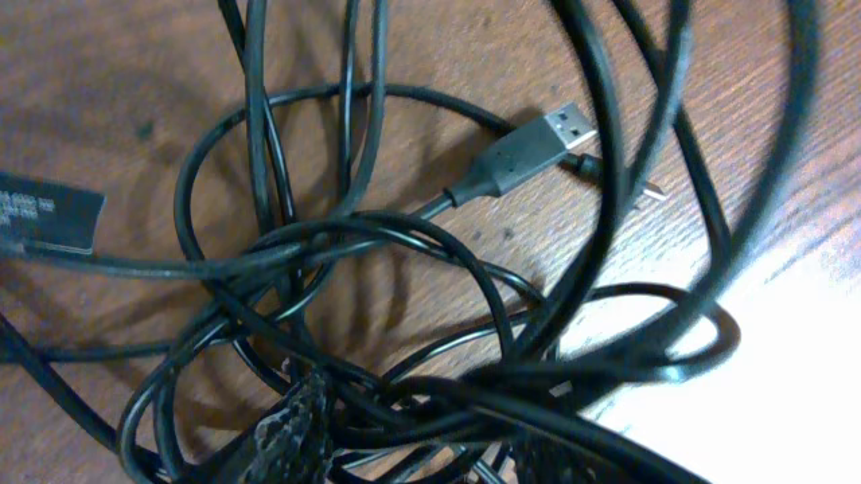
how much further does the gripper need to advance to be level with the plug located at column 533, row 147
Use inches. 2.4 inches more.
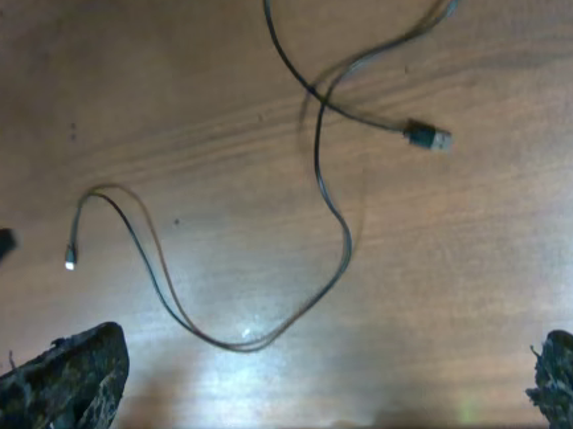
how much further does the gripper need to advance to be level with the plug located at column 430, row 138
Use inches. 9.1 inches more.
